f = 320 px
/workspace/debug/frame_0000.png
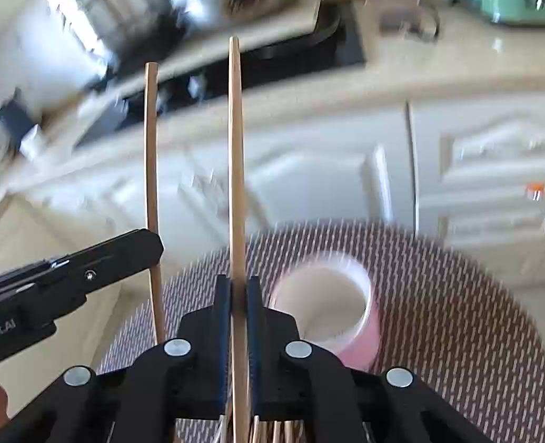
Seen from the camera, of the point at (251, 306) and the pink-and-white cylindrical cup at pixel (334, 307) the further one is the pink-and-white cylindrical cup at pixel (334, 307).
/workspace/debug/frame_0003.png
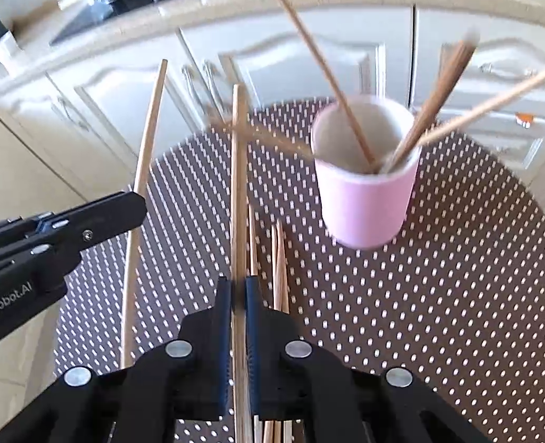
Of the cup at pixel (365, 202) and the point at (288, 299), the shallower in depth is the cup at pixel (365, 202).
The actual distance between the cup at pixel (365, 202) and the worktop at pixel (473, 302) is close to 14.5 centimeters.
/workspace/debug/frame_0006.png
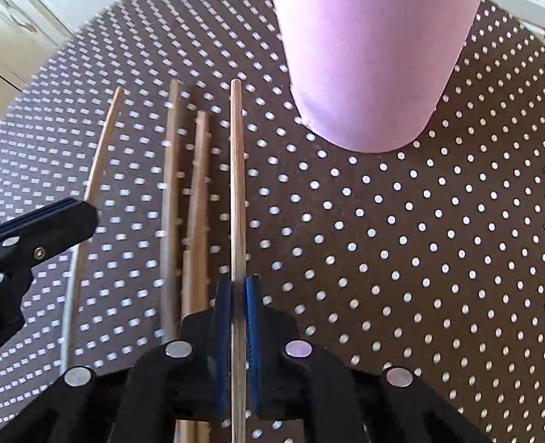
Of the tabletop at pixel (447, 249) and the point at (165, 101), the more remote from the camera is the point at (165, 101).
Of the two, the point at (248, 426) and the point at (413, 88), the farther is the point at (248, 426).
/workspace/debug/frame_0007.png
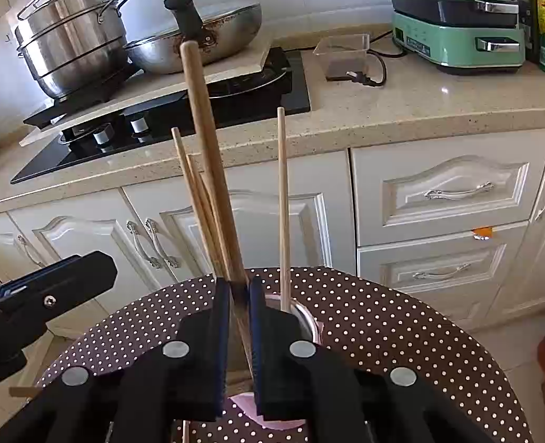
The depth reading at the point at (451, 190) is 49.8 centimeters.
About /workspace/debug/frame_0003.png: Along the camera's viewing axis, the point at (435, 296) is 26.1 centimeters out.
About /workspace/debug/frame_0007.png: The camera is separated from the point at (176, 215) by 57.6 centimeters.
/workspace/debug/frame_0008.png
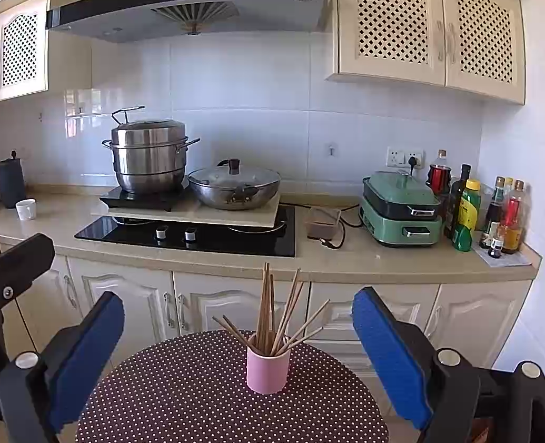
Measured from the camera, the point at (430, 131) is 124.3 centimeters away.
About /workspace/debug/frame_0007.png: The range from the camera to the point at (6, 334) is 6.3 centimeters.
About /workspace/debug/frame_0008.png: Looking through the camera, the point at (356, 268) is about 87.8 centimeters away.
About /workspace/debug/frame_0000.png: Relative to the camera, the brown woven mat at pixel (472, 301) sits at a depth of 28.2 centimeters.
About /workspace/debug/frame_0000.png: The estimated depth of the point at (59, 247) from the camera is 106.8 centimeters.
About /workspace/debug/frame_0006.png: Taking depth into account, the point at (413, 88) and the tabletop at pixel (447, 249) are 7.5 centimeters apart.
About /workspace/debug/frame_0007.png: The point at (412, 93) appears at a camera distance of 47.7 centimeters.
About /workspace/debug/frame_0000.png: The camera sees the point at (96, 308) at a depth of 125.9 centimeters.
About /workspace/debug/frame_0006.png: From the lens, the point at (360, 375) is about 7.3 centimeters away.
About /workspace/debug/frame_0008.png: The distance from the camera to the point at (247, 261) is 90.3 centimeters.
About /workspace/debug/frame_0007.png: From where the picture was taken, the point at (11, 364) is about 6.0 centimeters away.
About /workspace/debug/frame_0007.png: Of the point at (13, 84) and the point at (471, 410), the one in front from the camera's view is the point at (471, 410).
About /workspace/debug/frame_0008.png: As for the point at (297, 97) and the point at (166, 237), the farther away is the point at (297, 97).
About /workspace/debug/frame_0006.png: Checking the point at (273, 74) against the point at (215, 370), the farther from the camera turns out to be the point at (273, 74).
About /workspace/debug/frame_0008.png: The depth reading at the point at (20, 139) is 138.0 centimeters.
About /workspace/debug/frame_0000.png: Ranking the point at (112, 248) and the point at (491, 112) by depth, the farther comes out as the point at (491, 112).
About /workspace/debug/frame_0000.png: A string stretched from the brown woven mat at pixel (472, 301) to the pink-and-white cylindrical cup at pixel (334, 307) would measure 15.5 centimeters.
